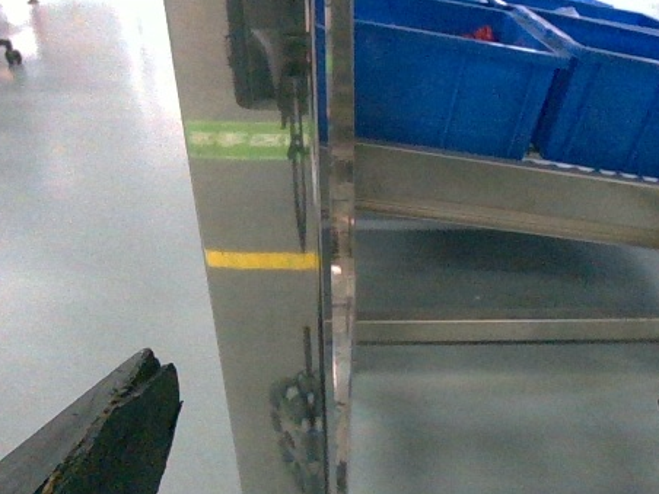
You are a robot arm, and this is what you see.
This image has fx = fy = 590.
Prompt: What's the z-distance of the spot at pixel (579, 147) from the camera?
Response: 33.9 in.

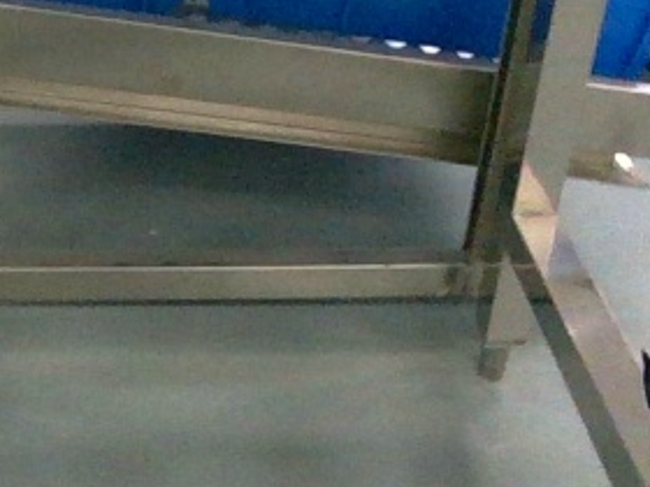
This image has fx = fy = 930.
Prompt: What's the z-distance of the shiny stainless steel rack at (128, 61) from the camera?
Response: 32.8 in.

